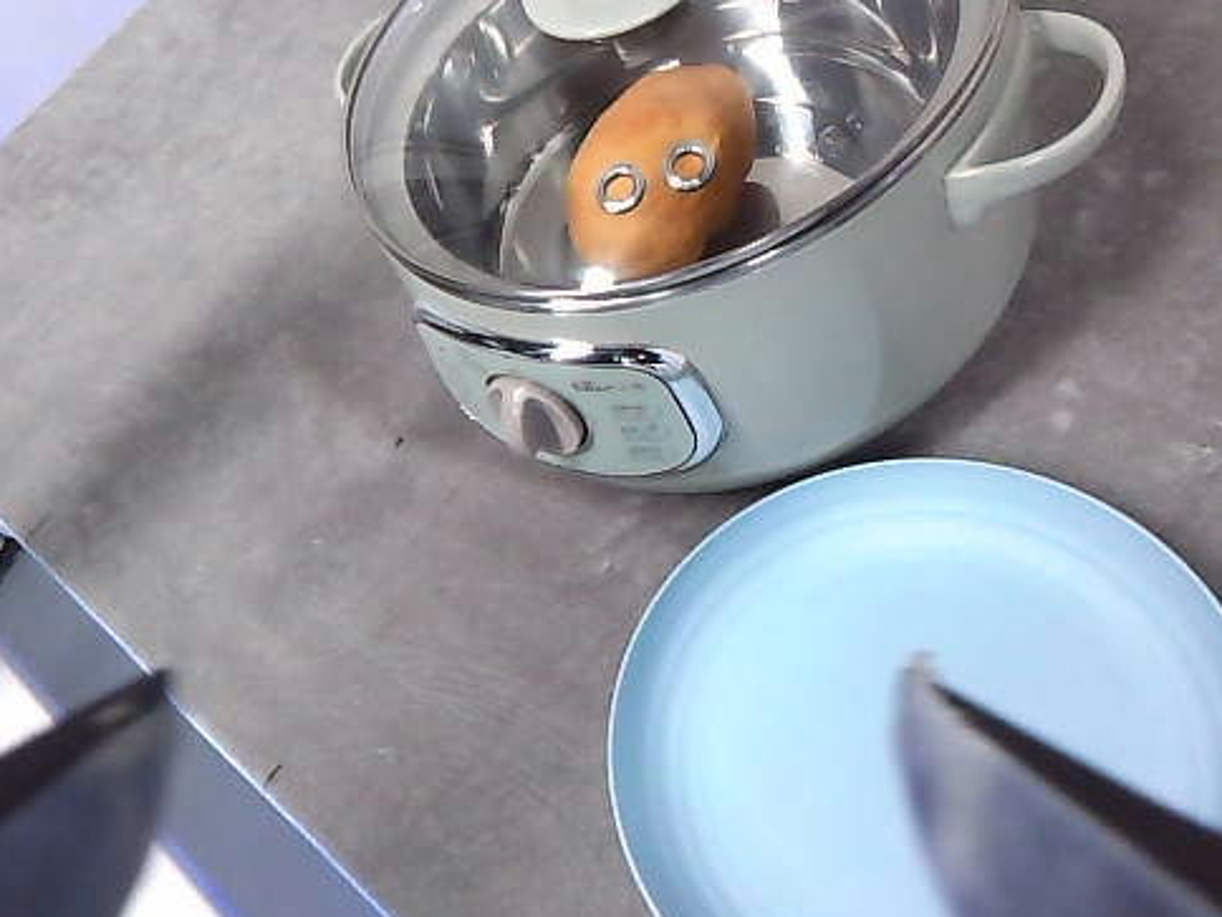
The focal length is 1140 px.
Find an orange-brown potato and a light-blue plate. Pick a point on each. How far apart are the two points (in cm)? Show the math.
Orange-brown potato: at (690, 102), depth ≈ 42.6 cm
Light-blue plate: at (768, 842), depth ≈ 38.2 cm
Offset in the image plane ≈ 26.3 cm
Depth offset = 42.6 − 38.2 = 4.4 cm
Distance = √(offset in the image plane² + depth offset²) = √(26.3² + 4.4²) = 26.7 cm
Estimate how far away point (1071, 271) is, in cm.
45.2
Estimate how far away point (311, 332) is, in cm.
59.8
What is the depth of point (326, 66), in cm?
71.6
